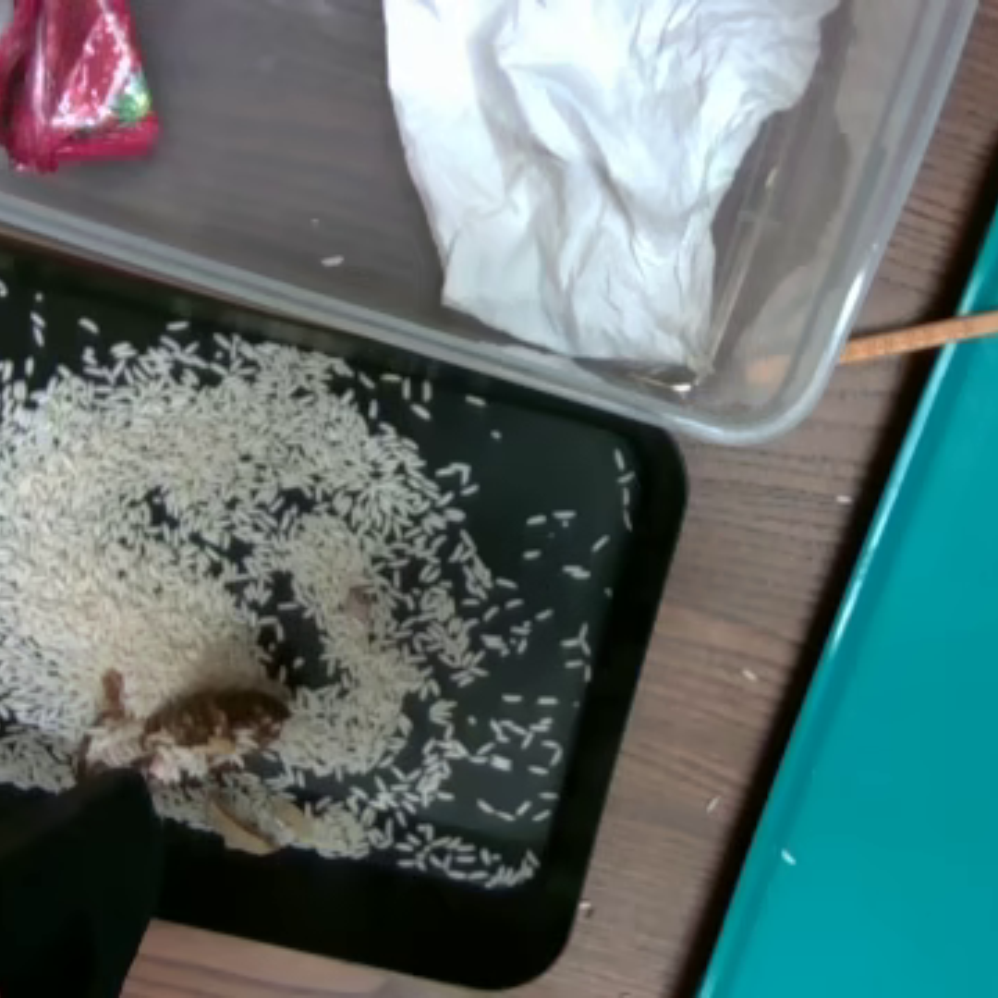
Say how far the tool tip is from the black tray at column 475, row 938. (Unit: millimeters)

roughly 256 mm

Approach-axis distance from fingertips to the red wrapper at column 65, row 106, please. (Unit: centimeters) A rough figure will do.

21 cm.

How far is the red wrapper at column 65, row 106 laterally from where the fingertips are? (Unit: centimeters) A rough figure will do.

15 cm to the left, roughly.

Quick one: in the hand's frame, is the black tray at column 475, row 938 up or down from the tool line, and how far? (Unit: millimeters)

The gripper should go 206 mm down.

